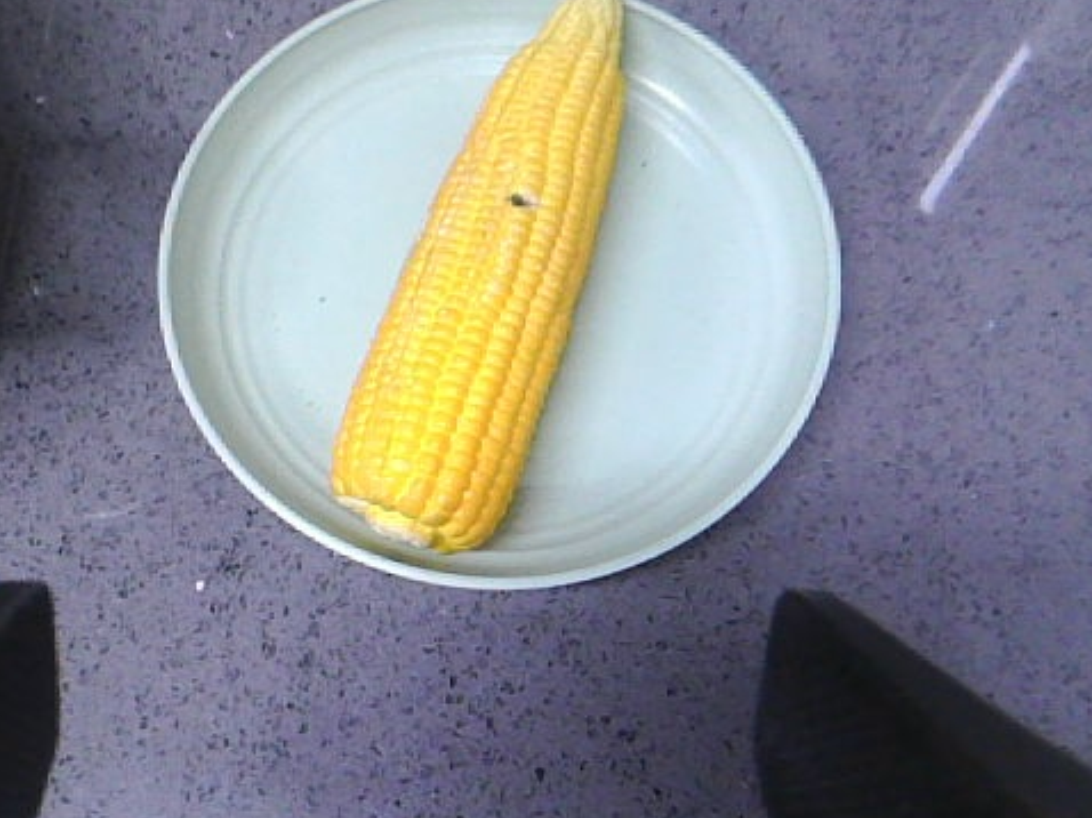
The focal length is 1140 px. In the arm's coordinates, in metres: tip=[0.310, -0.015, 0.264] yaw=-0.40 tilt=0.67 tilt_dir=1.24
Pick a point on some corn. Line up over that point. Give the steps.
Corn: pixel (432, 444)
Spot straight below the gripper: (446, 714)
Offset right in the image ≈ -0.003 m
Offset up in the image ≈ 0.065 m
Image right, in the arm's axes = (cos(yaw), sin(yaw)) = (cos(-0.40), sin(-0.40)) = (0.921, -0.389)
Image up, in the arm's axes = (-sin(yaw), cos(yaw)) = (0.389, 0.921)
Move = offset right × image right + offset up × image up = -0.003 × (0.921, -0.389) + 0.065 × (0.389, 0.921) = (0.023, 0.061) m
New position = tip + move = (0.310, -0.015) + (0.023, 0.061) = (0.333, 0.046) m
Length of the move = √(0.023² + 0.061²) = 0.065 m
Lined up already (within 0.02 m)? 0.065 ≥ 0.02, so no
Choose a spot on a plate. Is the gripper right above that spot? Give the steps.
Plate: pixel (686, 387)
Spot straight below the gripper: (446, 714)
Offset right in the image ≈ 0.070 m
Offset up in the image ≈ 0.092 m
Image right, in the arm's axes = (cos(yaw), sin(yaw)) = (cos(-0.40), sin(-0.40)) = (0.921, -0.389)
Image up, in the arm's axes = (-sin(yaw), cos(yaw)) = (0.389, 0.921)
Move = offset right × image right + offset up × image up = 0.070 × (0.921, -0.389) + 0.092 × (0.389, 0.921) = (0.100, 0.058) m
New position = tip + move = (0.310, -0.015) + (0.100, 0.058) = (0.410, 0.043) m
Length of the move = √(0.100² + 0.058²) = 0.116 m
Lined up (within 0.02 m)? 0.116 ≥ 0.02, so no
